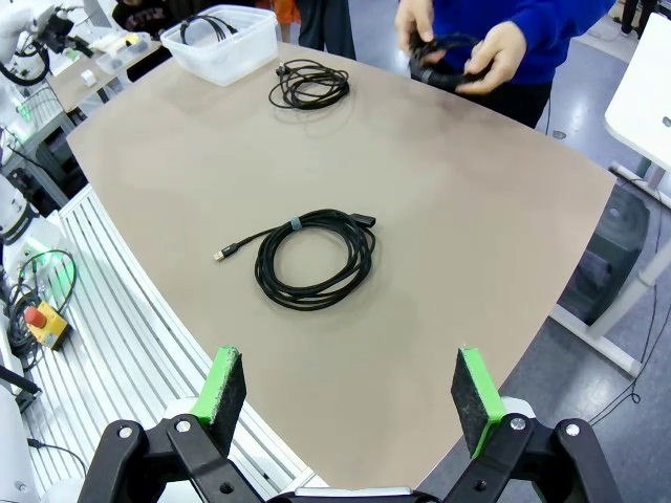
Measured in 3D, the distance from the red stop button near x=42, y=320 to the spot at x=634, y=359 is 70.3 inches.
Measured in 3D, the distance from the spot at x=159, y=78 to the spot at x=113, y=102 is 6.3 inches.
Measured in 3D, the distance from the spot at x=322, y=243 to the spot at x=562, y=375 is 44.0 inches.
